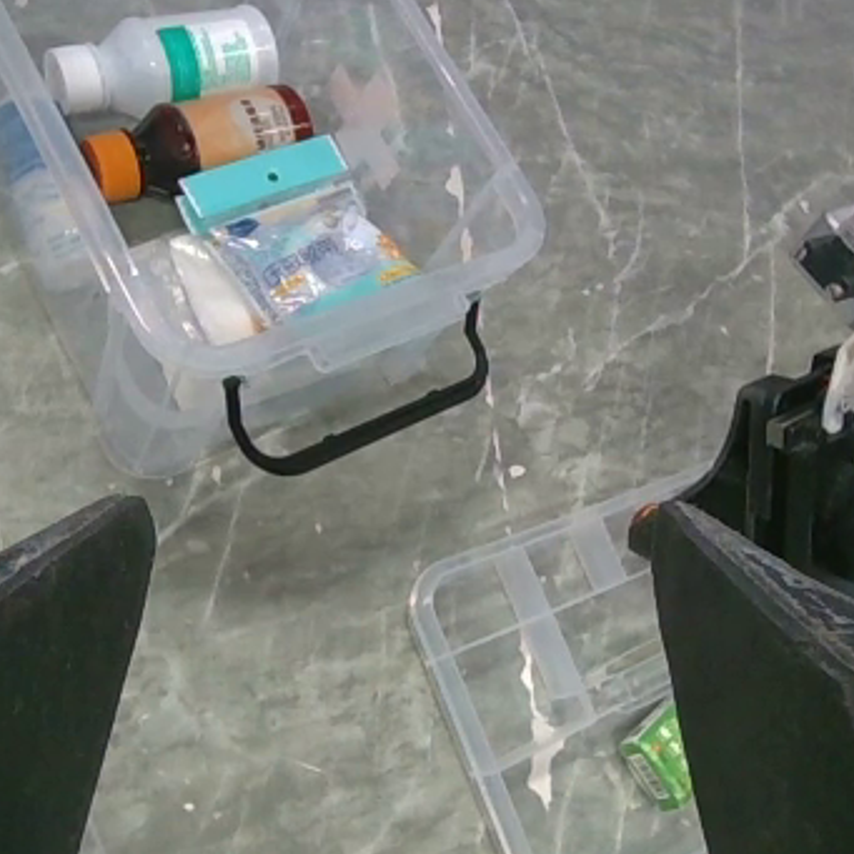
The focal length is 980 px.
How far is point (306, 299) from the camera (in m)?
0.411
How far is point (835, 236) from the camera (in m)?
0.331
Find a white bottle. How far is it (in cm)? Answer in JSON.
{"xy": [154, 58], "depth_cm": 43.1}
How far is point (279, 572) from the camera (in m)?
0.408
